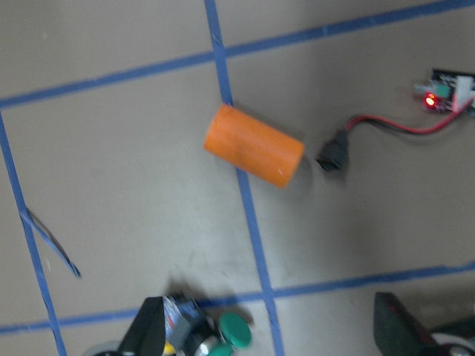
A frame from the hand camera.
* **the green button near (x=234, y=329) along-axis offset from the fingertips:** 6.6 inches.
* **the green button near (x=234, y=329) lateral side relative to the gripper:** Left.
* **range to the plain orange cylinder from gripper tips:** 6.5 inches.
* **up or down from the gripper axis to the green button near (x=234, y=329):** Down.
